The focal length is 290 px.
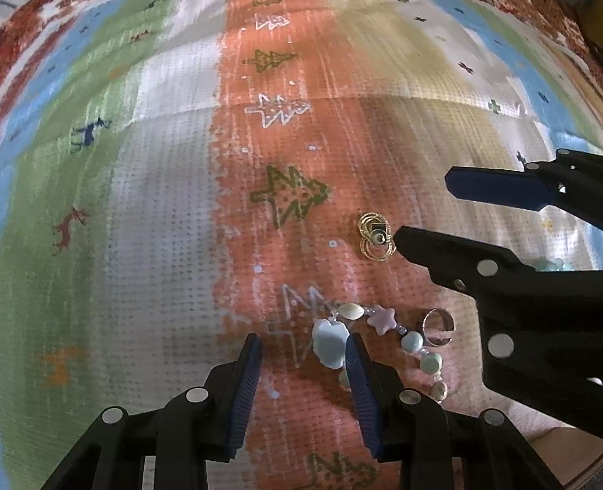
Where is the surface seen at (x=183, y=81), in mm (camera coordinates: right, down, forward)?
(-91, -129, 185)

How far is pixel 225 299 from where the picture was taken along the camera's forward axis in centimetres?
12.9

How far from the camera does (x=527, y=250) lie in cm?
15.5

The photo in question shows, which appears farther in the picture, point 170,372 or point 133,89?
point 133,89

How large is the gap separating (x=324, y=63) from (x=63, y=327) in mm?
257

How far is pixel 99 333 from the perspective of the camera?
117mm

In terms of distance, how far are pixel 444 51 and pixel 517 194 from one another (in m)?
0.225

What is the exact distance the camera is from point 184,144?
0.163 meters

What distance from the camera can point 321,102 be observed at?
0.601ft

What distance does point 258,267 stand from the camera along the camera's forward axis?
137 mm

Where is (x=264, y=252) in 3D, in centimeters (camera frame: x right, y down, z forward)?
(-1.8, 0.4, 14.0)

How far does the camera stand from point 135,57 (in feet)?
0.661

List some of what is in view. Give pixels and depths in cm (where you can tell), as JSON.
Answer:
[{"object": "striped cloth", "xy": [157, 244], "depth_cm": 13.7}, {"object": "pastel charm bracelet", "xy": [373, 338]}, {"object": "silver ring", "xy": [438, 327]}]

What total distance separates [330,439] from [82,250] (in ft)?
0.550

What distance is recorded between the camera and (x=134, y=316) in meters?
0.122

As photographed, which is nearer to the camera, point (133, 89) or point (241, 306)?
point (241, 306)

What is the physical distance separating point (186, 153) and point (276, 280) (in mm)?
96

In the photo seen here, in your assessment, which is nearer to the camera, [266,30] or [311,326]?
[311,326]
